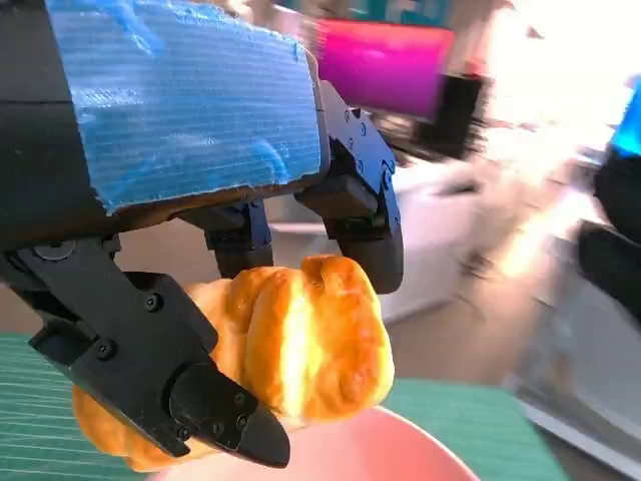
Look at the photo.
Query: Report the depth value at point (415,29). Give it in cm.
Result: 159.3 centimetres
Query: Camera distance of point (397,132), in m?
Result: 1.829 metres
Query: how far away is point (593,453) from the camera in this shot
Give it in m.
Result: 1.285 metres
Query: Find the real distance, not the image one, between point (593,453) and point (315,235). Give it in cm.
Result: 116.3 centimetres
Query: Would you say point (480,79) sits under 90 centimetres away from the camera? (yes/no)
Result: no
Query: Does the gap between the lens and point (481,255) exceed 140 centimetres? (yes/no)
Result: yes
